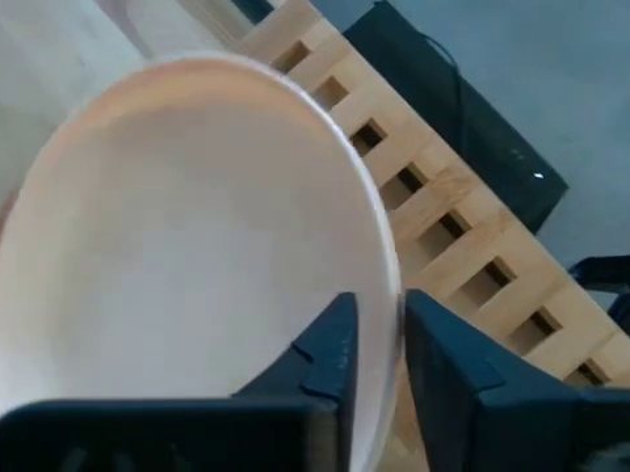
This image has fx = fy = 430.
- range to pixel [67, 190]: 19.2 cm
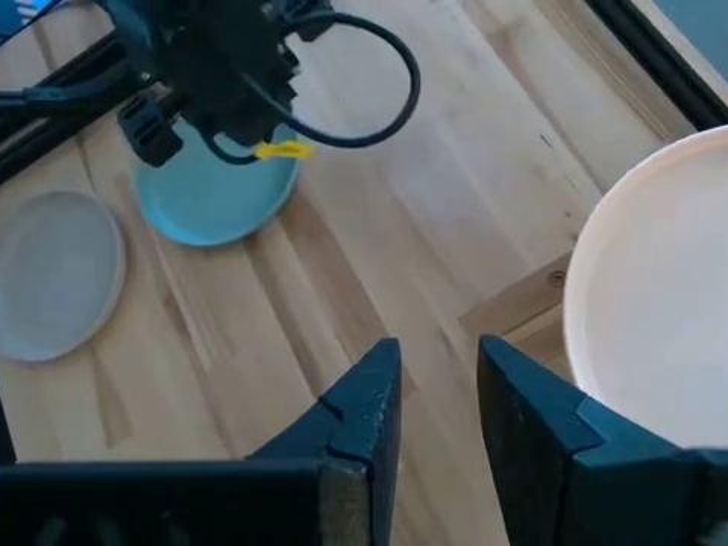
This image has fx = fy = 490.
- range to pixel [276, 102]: 34.4 cm
